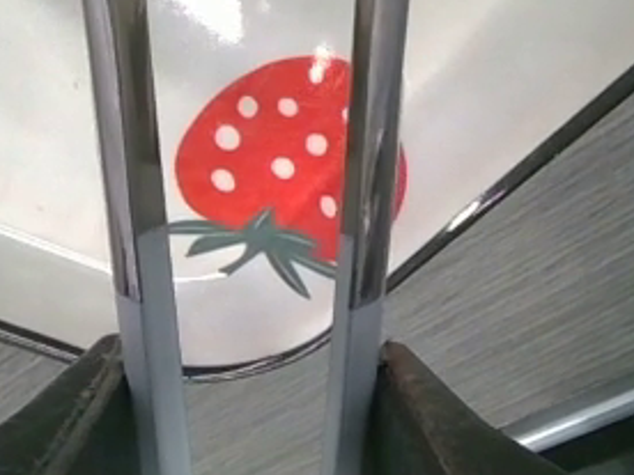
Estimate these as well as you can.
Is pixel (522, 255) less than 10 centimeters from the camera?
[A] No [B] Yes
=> A
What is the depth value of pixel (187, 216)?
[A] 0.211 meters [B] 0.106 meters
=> A
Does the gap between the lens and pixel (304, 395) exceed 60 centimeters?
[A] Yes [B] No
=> B
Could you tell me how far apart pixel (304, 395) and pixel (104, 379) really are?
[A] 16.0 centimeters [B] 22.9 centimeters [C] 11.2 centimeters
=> A
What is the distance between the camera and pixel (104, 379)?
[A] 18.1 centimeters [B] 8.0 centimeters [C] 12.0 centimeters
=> C
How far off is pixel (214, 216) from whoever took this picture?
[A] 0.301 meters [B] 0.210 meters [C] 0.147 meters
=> B
